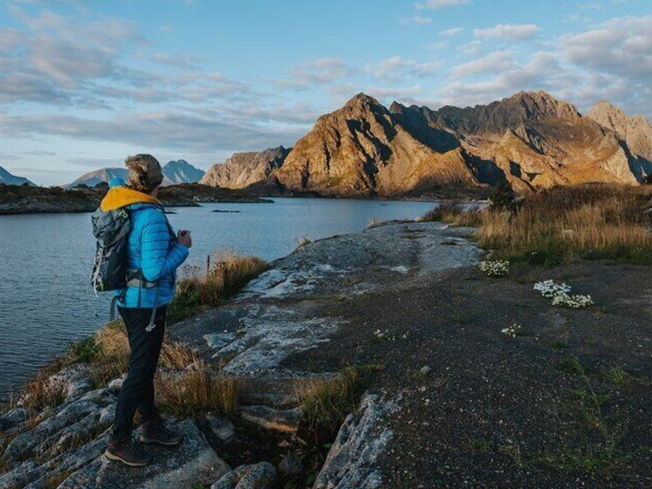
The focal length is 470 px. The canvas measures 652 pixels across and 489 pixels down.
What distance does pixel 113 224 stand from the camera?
170 inches

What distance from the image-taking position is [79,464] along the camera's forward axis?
482 centimetres

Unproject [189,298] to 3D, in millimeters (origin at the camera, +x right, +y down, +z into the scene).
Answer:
(-3769, 1483, 13110)

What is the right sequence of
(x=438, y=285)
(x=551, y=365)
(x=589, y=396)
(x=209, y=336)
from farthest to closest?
(x=438, y=285) → (x=209, y=336) → (x=551, y=365) → (x=589, y=396)

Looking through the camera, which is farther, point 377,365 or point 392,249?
point 392,249

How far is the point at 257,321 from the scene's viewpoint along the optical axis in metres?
10.3

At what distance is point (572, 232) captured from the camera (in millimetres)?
15721

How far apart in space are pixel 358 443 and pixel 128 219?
9.96ft

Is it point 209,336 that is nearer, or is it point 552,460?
point 552,460

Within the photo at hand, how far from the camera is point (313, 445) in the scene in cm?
516

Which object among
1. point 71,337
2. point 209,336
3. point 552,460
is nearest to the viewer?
point 552,460

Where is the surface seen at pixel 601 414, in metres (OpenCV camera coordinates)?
(2.86, 1.76, 4.91)

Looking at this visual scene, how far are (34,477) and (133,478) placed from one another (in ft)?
4.39

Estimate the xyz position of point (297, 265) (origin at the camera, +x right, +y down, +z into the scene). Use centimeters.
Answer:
(-97, 71, 1619)

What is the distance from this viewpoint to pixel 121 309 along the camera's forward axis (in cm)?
464

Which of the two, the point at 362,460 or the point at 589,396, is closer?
the point at 362,460

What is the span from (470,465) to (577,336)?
14.5 feet

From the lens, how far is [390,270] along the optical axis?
15385mm

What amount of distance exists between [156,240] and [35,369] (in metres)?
10.1

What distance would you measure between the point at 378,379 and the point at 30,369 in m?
10.2

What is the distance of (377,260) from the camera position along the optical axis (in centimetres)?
1699

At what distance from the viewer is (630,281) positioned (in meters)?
11.0

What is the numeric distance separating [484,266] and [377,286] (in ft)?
9.54
